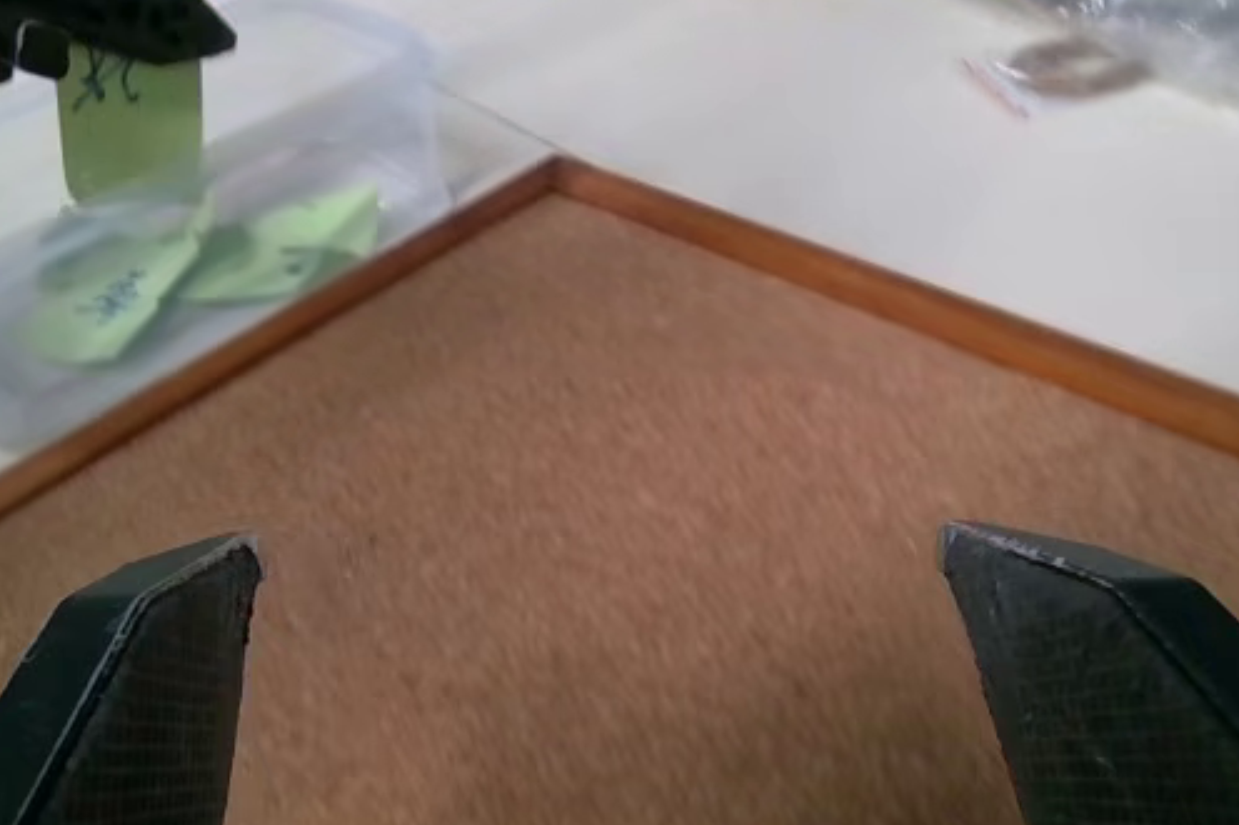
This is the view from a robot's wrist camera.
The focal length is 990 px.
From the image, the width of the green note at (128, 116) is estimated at 4.6 cm.
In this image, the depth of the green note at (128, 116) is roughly 32.8 cm.
